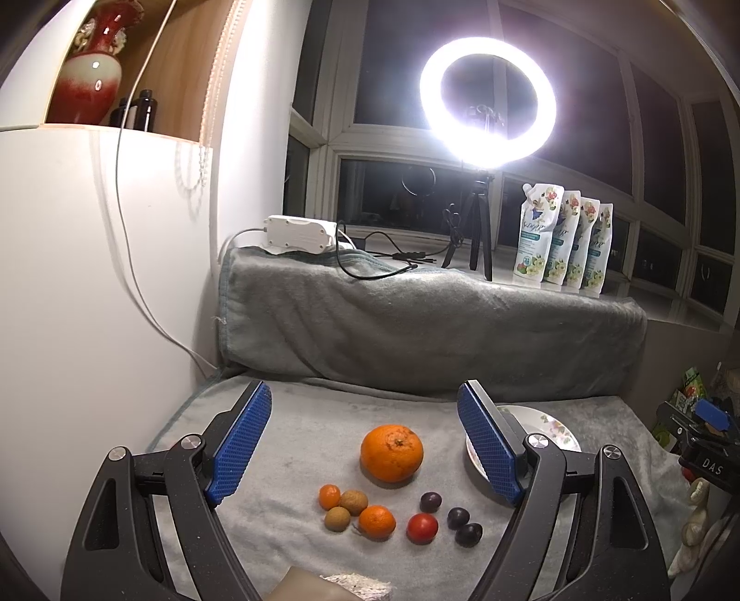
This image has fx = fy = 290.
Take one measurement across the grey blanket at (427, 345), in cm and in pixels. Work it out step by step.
Actual size: about 20.4 cm
Endpoints: (421, 394), (437, 268)
Apparent size = sqrt((437 - 421)^2 + (394 - 268)^2) = 127 px
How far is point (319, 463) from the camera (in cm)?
30.7
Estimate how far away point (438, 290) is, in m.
0.400
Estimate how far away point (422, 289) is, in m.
0.401
